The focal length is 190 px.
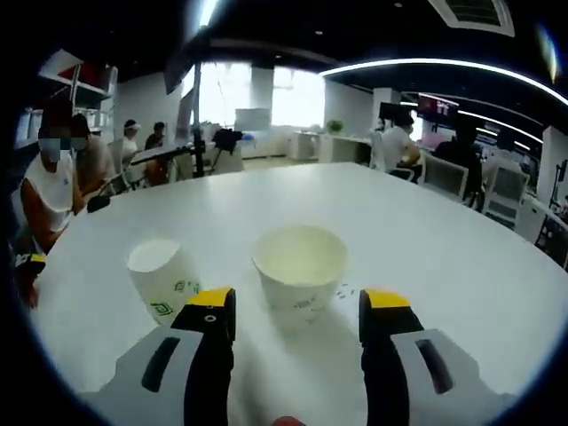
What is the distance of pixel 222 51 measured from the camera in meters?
3.027

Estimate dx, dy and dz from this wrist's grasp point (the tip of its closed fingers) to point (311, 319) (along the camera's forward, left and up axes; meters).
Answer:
(0.030, -0.005, -0.055)

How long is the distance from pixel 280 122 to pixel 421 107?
12.338 feet

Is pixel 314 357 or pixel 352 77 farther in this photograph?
pixel 352 77

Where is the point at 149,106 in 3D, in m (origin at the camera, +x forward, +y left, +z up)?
(2.961, 3.451, 2.363)

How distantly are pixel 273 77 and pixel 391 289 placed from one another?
212.94 inches

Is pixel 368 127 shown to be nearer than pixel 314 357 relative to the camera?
No

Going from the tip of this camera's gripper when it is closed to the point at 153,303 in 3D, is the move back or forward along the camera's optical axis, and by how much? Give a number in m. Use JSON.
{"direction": "back", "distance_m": 0.026}

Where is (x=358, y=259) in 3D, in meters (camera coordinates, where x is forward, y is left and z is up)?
(0.249, -0.089, -0.076)

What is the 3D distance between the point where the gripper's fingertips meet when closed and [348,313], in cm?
8.1

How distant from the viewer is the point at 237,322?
152 millimetres

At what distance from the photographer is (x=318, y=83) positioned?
4852 millimetres

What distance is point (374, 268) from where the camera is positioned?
23.1cm

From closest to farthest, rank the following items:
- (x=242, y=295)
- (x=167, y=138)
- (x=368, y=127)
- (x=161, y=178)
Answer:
(x=242, y=295)
(x=167, y=138)
(x=161, y=178)
(x=368, y=127)

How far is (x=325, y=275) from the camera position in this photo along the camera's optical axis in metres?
0.131

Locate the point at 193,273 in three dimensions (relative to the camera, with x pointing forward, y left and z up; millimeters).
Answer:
(141, 91, -60)

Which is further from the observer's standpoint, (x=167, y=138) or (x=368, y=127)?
(x=368, y=127)

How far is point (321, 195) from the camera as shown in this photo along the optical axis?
1.545ft

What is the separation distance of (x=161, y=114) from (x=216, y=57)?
1898 mm

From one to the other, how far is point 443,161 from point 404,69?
3.911m

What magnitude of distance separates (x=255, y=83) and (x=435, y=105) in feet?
13.562

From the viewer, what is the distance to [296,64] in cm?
412.8

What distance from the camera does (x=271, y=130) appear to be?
4.784 meters

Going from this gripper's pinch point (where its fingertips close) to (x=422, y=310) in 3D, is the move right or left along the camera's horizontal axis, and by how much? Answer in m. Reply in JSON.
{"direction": "right", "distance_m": 0.134}

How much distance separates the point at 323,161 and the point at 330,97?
2.878m

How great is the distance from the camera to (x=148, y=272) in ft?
0.320

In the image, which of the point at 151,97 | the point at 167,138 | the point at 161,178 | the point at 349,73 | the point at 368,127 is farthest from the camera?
the point at 368,127
